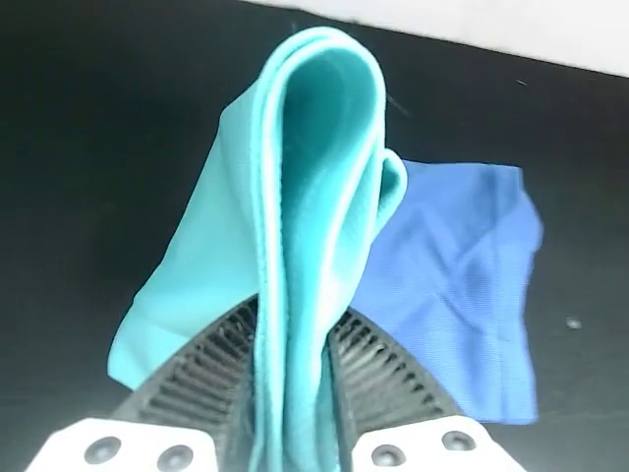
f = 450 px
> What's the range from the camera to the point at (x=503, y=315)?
approx. 0.342 meters
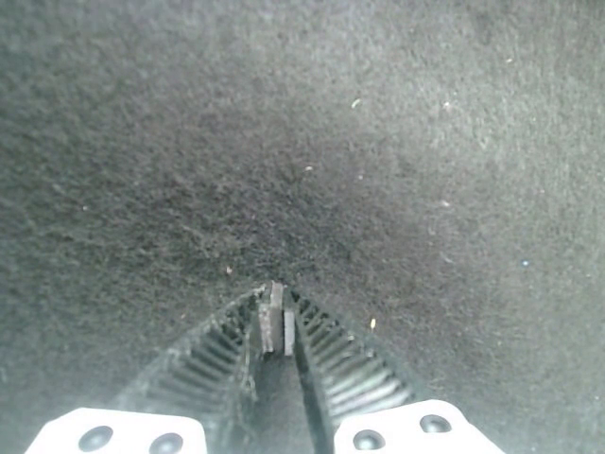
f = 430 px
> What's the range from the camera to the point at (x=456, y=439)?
approx. 0.087 meters
